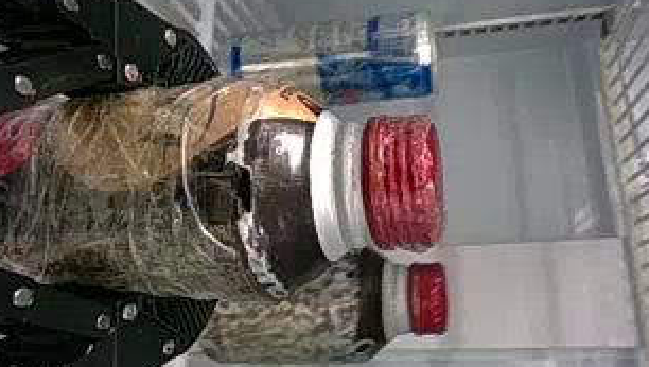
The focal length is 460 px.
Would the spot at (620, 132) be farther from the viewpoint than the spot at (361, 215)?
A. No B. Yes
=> B
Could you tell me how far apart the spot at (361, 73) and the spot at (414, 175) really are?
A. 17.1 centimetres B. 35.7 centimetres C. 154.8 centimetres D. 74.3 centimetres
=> A
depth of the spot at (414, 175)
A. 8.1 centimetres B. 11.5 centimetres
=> B
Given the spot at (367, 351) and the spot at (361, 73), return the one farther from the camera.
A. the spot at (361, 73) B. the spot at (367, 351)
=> A
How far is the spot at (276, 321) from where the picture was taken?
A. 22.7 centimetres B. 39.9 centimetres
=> A
